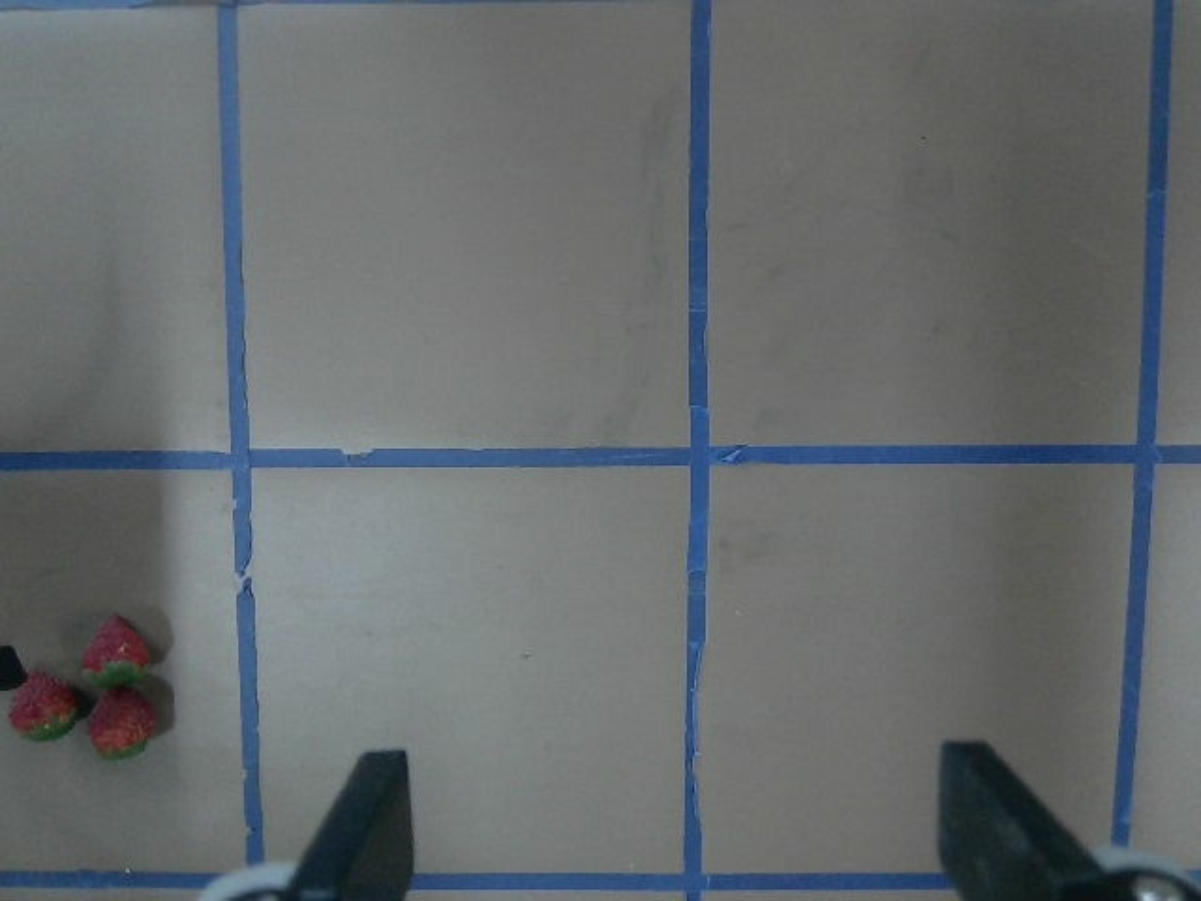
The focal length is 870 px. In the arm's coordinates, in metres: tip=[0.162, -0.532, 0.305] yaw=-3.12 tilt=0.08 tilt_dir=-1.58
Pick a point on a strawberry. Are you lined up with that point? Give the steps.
Strawberry: at (44, 712)
Spot straight below the gripper: (631, 546)
Offset right in the picture ≈ -0.308 m
Offset up in the picture ≈ -0.078 m
Picture right, in the arm's axes = (cos(yaw), sin(yaw)) = (cos(-3.12), sin(-3.12)) = (-1.000, -0.022)
Picture up, in the arm's axes = (-sin(yaw), cos(yaw)) = (0.022, -1.000)
Move = offset right × picture right + offset up × picture up = -0.308 × (-1.000, -0.022) + (-0.078) × (0.022, -1.000) = (0.306, 0.085) m
Target = tip + move = (0.162, -0.532) + (0.306, 0.085) = (0.468, -0.447) m
Length of the move = √(0.306² + 0.085²) = 0.318 m
Lined up (within 0.02 m)? 0.318 ≥ 0.02, so no
